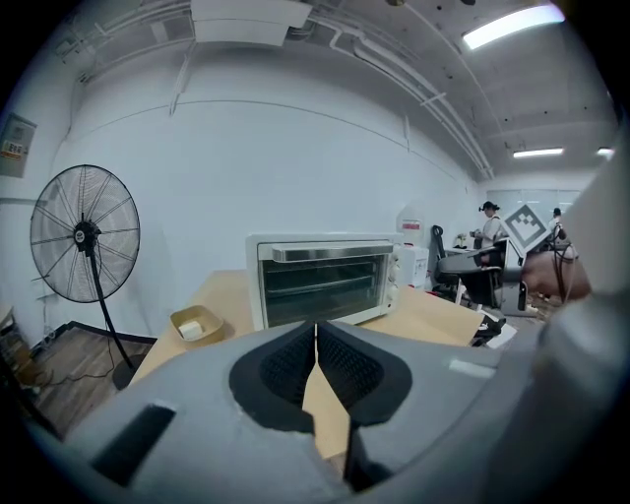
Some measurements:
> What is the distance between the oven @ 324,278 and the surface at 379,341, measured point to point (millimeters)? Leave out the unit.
287
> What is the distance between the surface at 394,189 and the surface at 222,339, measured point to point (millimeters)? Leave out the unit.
1907
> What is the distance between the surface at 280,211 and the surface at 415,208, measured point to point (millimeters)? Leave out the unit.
1456
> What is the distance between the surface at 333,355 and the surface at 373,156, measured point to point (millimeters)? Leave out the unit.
1793
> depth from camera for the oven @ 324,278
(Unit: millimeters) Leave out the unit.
360
